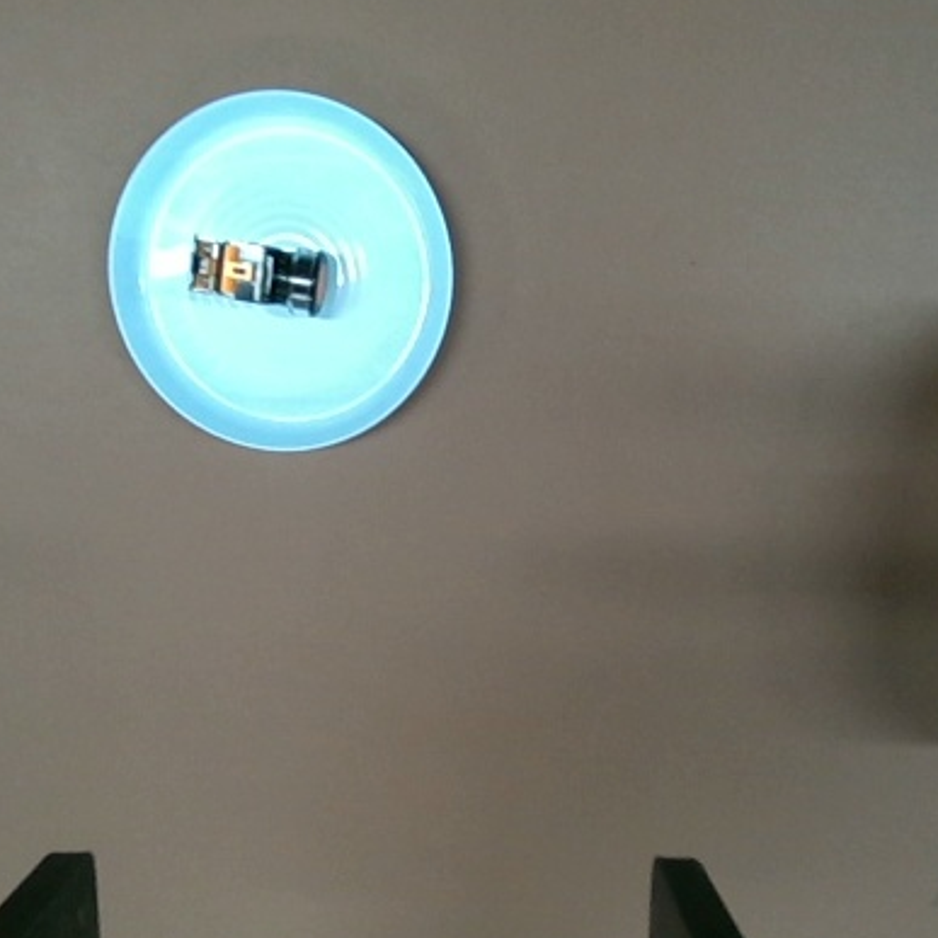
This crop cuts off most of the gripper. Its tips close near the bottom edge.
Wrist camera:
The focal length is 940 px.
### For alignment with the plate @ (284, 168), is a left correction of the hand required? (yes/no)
Yes

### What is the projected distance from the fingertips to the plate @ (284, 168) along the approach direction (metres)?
0.353 metres

